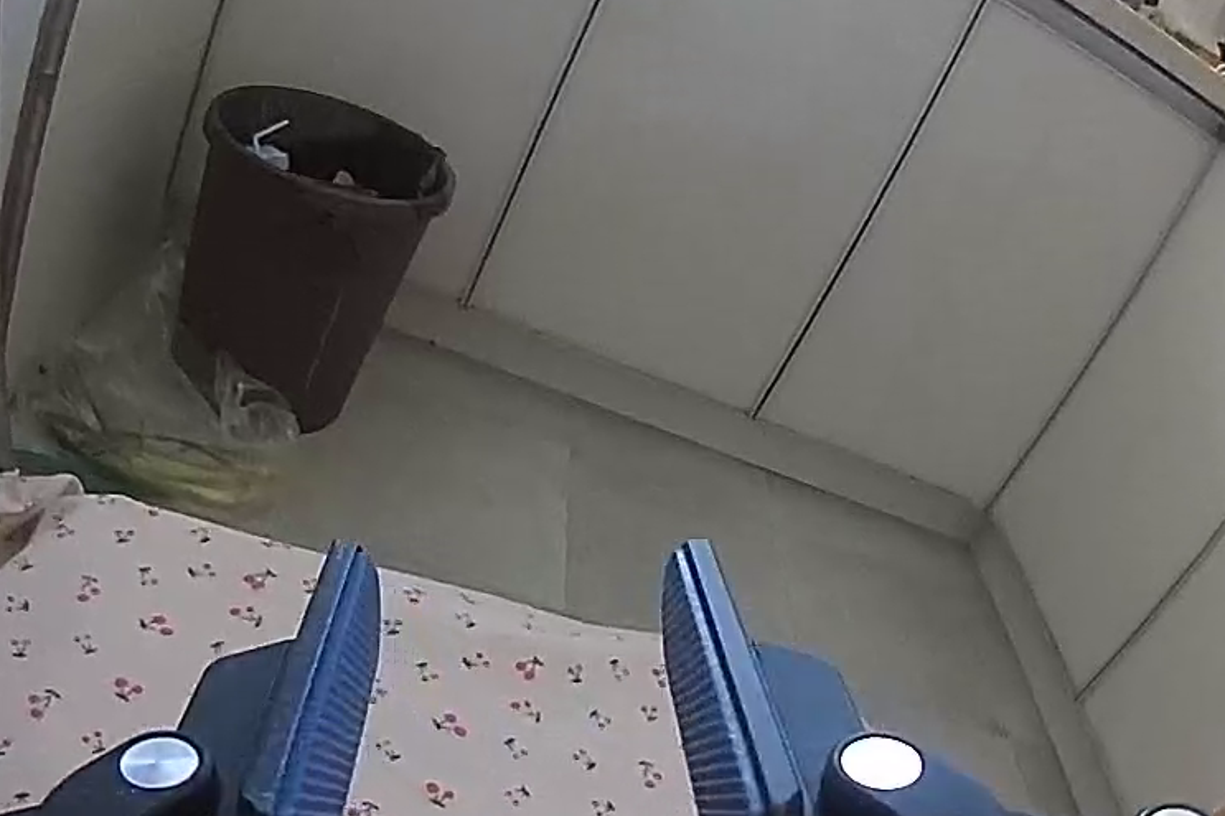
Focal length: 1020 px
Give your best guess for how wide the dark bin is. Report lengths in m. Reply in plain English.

Roughly 0.216 m.

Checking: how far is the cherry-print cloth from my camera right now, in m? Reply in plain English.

Its depth is about 0.430 m.

